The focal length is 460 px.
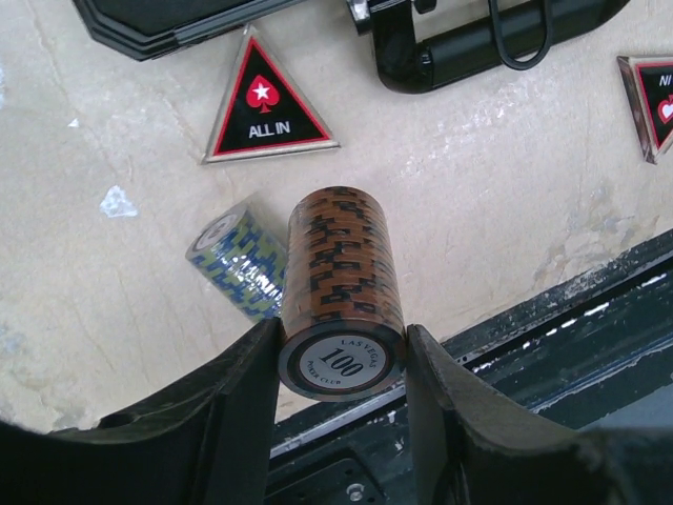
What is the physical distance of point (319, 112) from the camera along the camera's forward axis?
0.232 meters

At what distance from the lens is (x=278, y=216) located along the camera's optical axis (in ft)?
0.835

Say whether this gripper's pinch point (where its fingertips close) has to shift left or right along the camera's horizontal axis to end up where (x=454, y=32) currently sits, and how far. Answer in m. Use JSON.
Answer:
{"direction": "right", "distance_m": 0.051}

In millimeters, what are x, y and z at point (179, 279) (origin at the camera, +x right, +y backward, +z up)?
(-89, -263, -15)

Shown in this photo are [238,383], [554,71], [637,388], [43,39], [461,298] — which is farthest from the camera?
[637,388]

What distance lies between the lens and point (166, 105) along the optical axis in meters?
0.222

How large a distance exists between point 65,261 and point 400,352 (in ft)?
0.660

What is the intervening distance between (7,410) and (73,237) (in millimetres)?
128

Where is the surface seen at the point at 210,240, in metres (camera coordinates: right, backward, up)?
(-0.061, -0.225, 0.006)

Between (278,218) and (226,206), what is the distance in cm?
2.8

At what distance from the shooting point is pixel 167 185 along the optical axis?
23.9 centimetres

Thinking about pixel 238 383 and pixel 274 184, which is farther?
pixel 274 184

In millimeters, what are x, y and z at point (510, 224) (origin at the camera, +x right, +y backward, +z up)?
(109, -277, 17)

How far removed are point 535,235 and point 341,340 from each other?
7.93 inches

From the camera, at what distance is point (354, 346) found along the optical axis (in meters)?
0.132

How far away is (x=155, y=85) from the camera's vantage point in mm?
218

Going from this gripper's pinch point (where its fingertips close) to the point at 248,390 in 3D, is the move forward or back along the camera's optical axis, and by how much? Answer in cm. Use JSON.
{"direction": "back", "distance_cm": 4.6}

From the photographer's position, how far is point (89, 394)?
0.289 m

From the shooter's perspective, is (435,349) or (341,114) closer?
(435,349)

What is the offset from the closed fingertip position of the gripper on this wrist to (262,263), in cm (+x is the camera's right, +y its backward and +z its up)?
(-3.9, -7.8, 2.0)

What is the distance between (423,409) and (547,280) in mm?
232

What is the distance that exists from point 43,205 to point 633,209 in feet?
1.133

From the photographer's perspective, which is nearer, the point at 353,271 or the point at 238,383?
the point at 238,383

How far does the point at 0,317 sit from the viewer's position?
259 millimetres

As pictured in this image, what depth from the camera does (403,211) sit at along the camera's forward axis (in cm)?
26.3

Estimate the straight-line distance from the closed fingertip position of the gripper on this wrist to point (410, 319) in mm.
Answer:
158

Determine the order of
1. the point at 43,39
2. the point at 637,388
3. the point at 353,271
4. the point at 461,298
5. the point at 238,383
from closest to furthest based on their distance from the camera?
the point at 238,383 < the point at 353,271 < the point at 43,39 < the point at 461,298 < the point at 637,388
